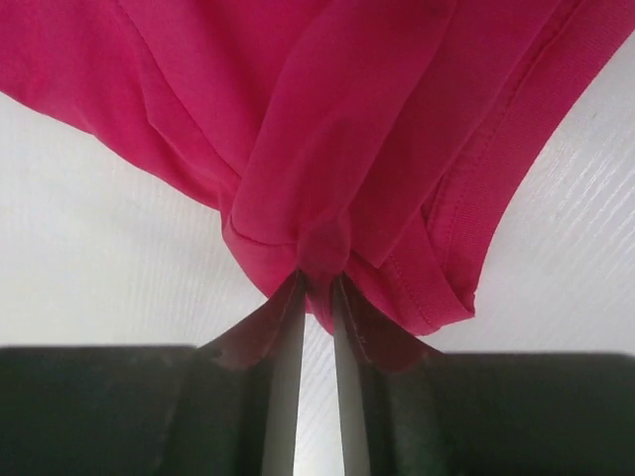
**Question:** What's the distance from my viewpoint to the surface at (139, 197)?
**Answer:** Maybe 191 millimeters.

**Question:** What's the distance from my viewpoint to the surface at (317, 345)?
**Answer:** Maybe 205 millimeters.

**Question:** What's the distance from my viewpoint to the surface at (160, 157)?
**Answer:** Maybe 167 millimeters.

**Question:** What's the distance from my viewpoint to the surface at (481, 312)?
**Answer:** Maybe 180 millimeters.

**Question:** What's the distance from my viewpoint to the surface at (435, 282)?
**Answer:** Maybe 164 millimeters.

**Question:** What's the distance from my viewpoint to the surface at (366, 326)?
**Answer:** Maybe 97 millimeters.

